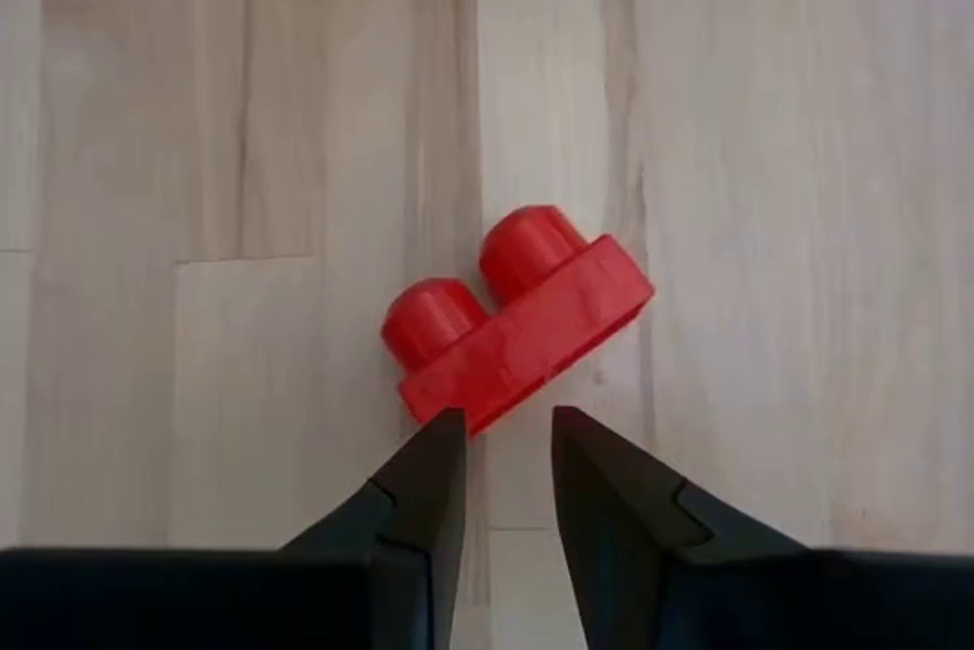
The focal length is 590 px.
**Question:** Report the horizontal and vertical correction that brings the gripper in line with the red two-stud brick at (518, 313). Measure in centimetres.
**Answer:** Right 0.5 cm, up 1.1 cm.

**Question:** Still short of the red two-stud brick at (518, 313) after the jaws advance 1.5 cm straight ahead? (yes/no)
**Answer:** Yes.

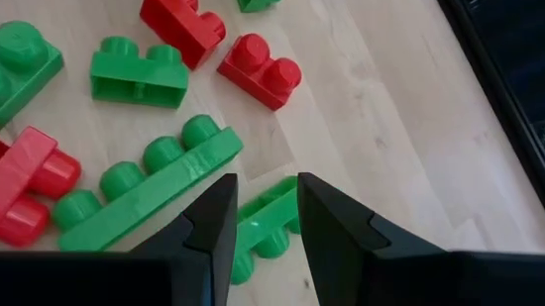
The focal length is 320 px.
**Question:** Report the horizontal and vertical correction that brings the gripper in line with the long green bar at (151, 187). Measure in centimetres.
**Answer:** Left 6.4 cm, down 4.8 cm.

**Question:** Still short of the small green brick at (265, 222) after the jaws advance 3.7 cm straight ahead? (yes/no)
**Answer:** Yes.

